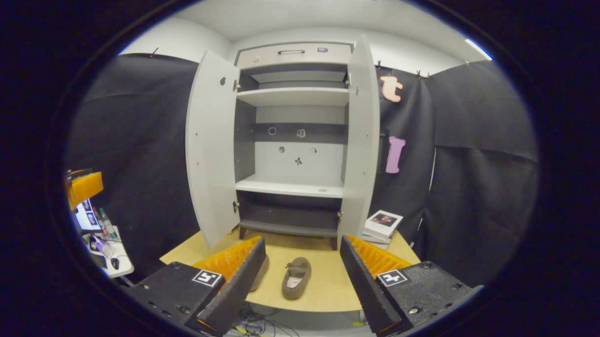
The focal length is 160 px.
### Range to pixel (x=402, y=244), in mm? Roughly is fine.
About 606 mm.

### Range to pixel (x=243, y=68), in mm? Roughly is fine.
About 540 mm.

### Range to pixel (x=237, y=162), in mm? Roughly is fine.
About 680 mm.

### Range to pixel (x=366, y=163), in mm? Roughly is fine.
About 346 mm.

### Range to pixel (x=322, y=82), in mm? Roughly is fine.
About 753 mm.

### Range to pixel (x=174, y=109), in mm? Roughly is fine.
About 706 mm.

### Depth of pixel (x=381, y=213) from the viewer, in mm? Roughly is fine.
About 852 mm.

